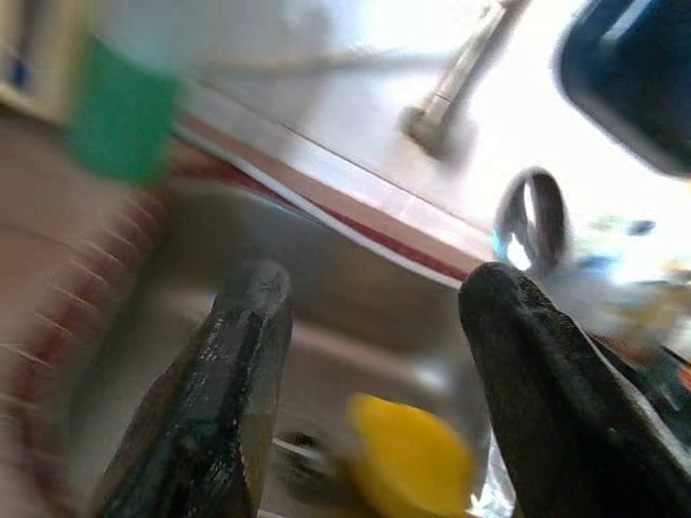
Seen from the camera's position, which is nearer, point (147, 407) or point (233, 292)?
point (147, 407)

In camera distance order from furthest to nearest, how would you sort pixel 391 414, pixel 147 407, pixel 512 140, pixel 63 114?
pixel 512 140
pixel 391 414
pixel 63 114
pixel 147 407

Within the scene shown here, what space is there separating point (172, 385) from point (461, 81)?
1.415ft

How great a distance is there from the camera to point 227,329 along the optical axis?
0.07 meters

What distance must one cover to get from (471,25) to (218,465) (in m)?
0.46

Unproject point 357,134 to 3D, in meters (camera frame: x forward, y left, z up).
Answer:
(0.469, -0.010, 0.136)

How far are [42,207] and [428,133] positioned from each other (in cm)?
36.6

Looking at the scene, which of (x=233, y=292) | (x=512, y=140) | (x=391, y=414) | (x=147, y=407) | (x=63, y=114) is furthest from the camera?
(x=512, y=140)

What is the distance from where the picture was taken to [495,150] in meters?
0.50

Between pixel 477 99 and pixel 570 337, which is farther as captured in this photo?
pixel 477 99

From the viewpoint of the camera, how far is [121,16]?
0.24 metres

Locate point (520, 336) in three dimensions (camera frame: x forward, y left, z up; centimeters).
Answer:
(7.6, -3.0, -1.3)

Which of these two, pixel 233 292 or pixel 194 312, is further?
pixel 194 312

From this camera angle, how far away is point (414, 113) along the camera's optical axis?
462 mm

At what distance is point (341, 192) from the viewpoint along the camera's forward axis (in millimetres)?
501

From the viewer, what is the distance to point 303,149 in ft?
1.54

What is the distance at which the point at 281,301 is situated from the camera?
8.2 cm

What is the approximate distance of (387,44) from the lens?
0.42 metres

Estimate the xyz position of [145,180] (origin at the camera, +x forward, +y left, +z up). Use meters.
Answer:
(0.297, 0.140, 0.054)

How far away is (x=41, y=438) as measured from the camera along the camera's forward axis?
0.497 feet

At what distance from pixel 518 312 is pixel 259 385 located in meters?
0.05

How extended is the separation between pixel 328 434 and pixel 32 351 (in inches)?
11.66
